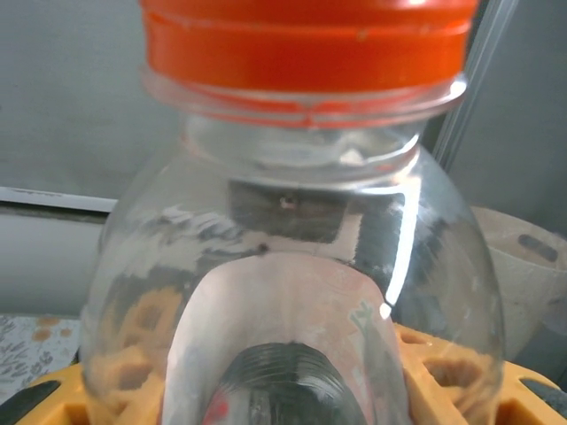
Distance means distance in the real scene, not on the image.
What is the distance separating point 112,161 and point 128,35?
0.223 metres

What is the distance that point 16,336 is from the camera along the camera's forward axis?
60.8cm

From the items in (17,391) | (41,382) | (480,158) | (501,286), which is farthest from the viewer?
(480,158)

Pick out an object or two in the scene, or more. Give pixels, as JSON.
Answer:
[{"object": "bottle", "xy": [292, 222]}]

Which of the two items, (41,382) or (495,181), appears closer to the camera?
(41,382)

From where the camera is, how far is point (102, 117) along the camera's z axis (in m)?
0.621

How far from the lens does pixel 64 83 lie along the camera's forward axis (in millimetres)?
590

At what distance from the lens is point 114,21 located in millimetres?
560

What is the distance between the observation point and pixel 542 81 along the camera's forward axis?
0.683 m

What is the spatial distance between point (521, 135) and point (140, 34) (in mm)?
772

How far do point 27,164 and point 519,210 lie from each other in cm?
105.5

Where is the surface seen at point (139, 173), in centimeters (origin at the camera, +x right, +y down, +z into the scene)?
(-27.0, -7.6, 67.0)

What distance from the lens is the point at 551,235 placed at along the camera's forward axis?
2.476ft

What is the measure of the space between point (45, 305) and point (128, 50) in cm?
59.6

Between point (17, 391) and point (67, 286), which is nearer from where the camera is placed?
point (17, 391)

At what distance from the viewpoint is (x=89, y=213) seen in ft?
2.342

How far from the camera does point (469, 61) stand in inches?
24.69

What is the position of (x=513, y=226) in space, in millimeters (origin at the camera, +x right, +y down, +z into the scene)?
(543, 31, 803)
